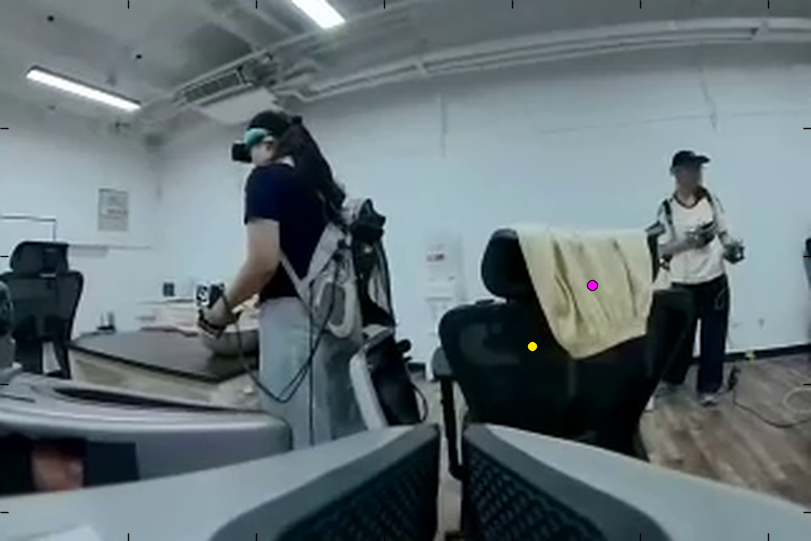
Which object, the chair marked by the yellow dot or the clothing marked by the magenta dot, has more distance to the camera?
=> the chair
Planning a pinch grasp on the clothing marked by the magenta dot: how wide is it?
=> 0.176 metres
